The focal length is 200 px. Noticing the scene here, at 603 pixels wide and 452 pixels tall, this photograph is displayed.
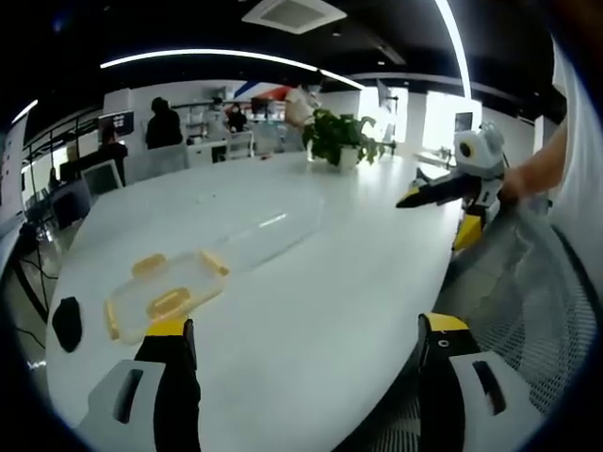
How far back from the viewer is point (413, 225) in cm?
42.8

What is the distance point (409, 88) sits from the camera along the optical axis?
371.9 cm

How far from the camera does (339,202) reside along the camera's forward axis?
529 millimetres

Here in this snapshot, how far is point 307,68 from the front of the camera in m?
3.797

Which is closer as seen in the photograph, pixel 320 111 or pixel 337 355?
pixel 337 355

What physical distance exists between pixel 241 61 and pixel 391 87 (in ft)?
12.573

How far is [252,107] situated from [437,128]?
4.305m

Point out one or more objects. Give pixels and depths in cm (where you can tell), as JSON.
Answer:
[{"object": "potted plant", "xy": [341, 141], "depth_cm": 76.8}, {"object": "grey mesh chair", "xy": [528, 282]}, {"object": "black mouse", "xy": [66, 320]}, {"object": "white table", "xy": [330, 282], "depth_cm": 26.5}, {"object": "clear plastic container", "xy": [268, 235]}]

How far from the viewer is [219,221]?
40.9 centimetres

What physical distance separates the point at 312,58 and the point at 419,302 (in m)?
5.359

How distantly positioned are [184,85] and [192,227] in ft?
16.229

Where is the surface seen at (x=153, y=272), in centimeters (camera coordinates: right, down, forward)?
(-23.1, 6.9, 23.1)

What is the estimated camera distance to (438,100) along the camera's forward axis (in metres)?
3.304

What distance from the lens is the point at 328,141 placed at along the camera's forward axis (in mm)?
787

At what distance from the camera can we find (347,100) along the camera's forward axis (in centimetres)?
495.2

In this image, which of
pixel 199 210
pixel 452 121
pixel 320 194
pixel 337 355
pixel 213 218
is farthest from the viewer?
pixel 452 121

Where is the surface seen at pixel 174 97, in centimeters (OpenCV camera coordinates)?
(-300.1, -295.2, 309.0)

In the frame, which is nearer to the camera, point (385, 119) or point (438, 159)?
point (385, 119)
